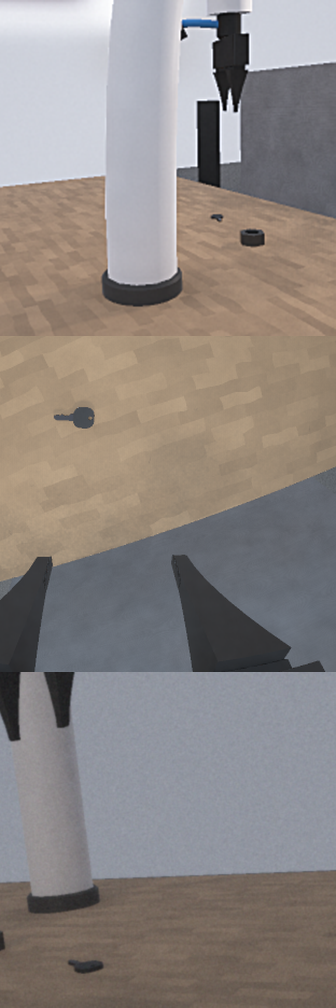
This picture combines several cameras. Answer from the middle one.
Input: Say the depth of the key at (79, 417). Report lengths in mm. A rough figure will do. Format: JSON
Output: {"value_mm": 280}
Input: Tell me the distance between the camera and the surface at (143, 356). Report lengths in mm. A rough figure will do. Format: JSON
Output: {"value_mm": 268}
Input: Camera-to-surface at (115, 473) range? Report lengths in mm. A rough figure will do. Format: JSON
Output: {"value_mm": 320}
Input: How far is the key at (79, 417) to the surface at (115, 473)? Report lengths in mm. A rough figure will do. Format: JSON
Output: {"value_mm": 74}
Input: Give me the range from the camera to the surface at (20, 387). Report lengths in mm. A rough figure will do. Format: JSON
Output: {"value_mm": 255}
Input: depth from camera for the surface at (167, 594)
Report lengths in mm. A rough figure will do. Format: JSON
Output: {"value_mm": 730}
